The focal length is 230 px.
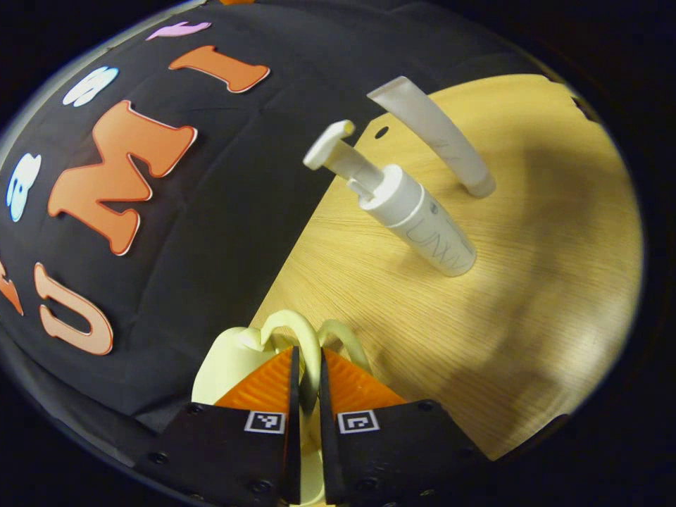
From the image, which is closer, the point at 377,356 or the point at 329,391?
the point at 329,391

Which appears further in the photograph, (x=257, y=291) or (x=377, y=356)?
(x=257, y=291)

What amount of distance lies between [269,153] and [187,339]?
68.8cm

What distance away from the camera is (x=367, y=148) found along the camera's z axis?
0.622 m

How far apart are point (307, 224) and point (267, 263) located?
17.7 cm

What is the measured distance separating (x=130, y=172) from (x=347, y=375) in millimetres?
658

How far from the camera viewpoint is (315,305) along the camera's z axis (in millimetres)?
417

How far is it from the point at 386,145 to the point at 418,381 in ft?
1.936

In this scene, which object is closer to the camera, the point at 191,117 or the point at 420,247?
the point at 420,247

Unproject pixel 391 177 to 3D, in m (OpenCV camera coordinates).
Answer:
(0.041, -0.063, 0.155)

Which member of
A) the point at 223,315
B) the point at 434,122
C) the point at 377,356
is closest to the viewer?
the point at 434,122

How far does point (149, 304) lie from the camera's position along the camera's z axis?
45.5cm

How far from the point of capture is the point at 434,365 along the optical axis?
0.628 ft

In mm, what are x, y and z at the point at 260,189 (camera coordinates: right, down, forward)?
(-213, -205, 581)

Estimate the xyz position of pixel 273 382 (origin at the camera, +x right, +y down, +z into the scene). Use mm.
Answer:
(-29, 71, 90)

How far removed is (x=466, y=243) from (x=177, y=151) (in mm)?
647

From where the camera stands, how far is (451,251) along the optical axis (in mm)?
198

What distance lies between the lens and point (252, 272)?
24.37 inches

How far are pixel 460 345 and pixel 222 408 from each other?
0.213 metres

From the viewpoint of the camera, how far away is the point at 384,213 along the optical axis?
0.530ft

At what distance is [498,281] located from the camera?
0.619 ft

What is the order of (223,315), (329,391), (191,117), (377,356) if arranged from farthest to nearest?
(223,315) > (191,117) > (377,356) > (329,391)

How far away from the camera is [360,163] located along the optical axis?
0.145 m
